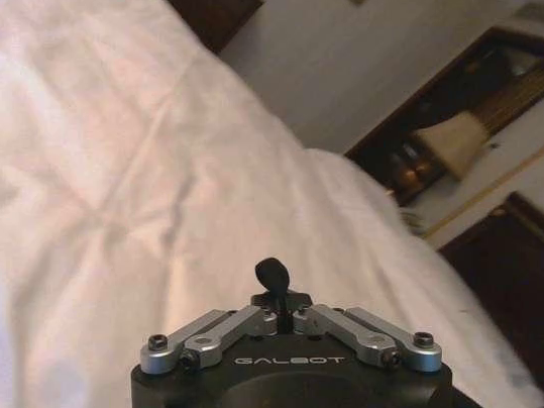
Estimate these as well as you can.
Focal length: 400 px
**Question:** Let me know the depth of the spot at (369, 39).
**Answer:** Roughly 3426 mm from the viewpoint.

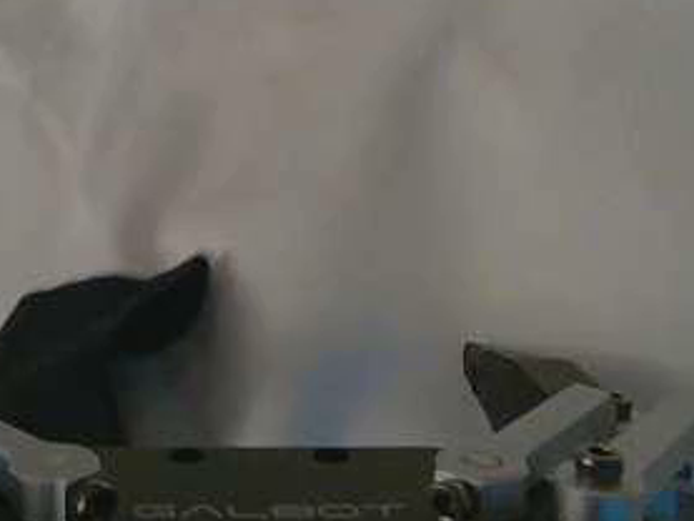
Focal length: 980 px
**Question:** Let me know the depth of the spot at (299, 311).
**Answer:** Roughly 249 mm from the viewpoint.

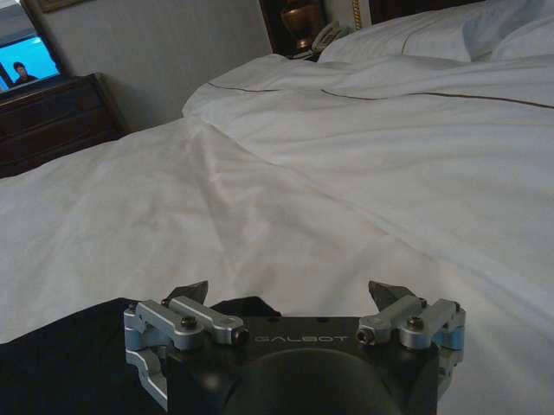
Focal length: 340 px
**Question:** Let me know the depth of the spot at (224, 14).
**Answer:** Roughly 3060 mm from the viewpoint.

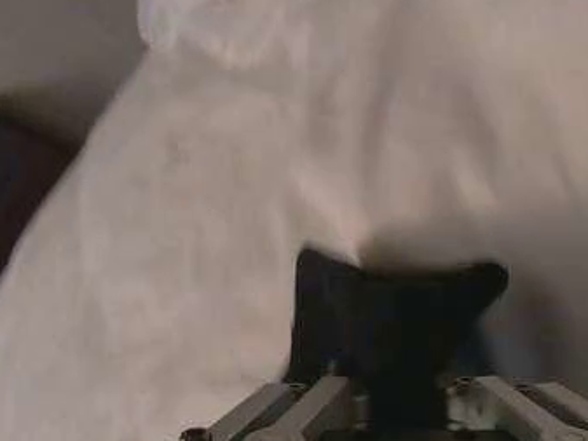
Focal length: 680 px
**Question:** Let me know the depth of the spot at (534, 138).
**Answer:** Roughly 256 mm from the viewpoint.

